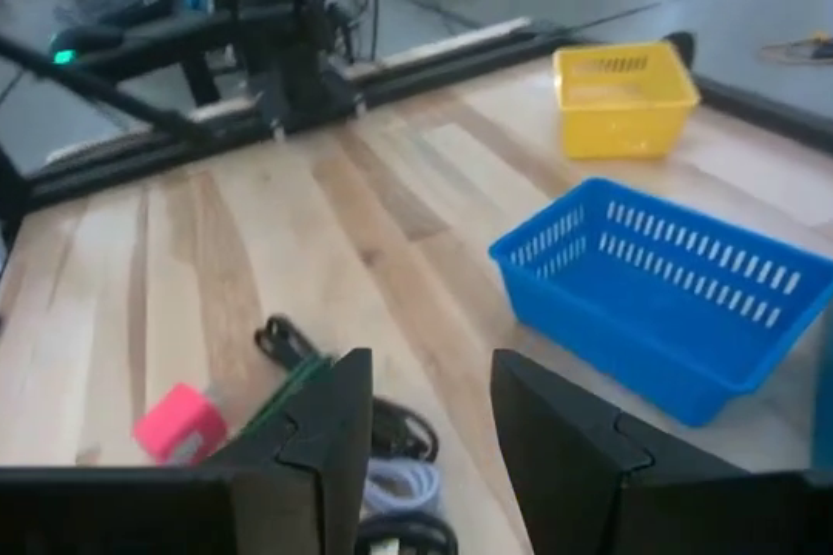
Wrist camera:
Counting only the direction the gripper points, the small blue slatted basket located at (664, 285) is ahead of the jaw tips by 22.0 cm.
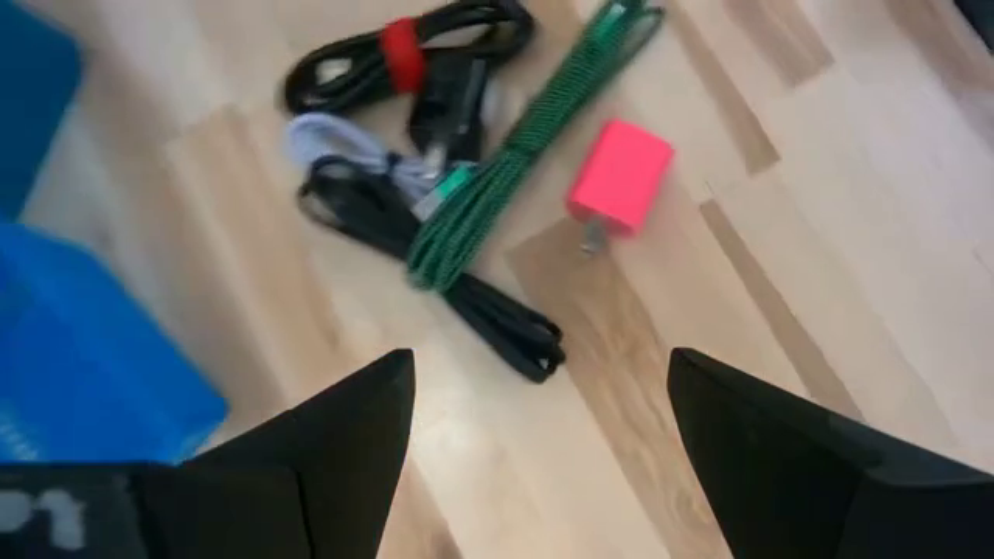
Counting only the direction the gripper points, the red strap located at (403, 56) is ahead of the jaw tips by 15.5 cm.
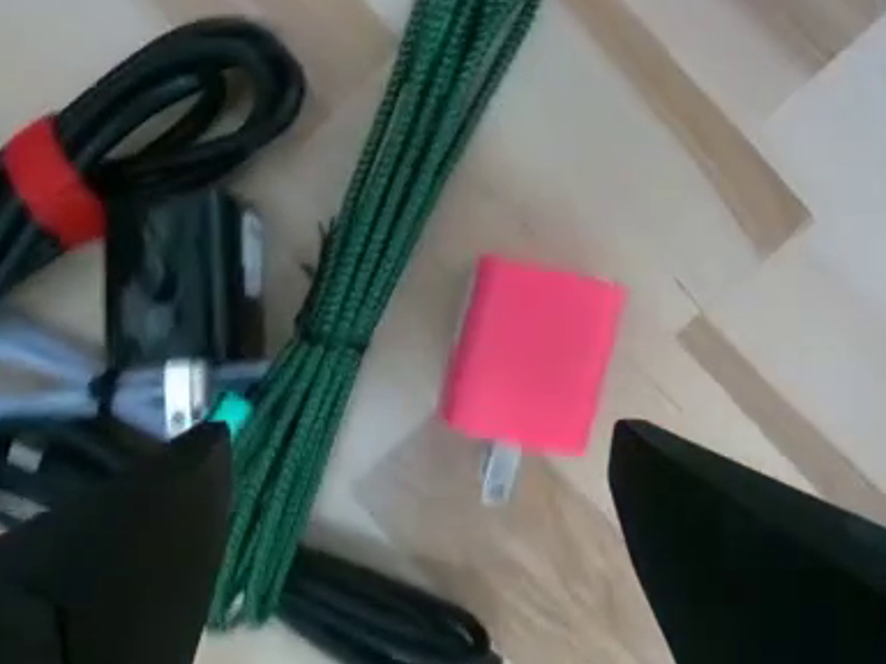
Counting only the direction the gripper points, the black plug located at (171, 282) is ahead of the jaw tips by 6.1 cm.
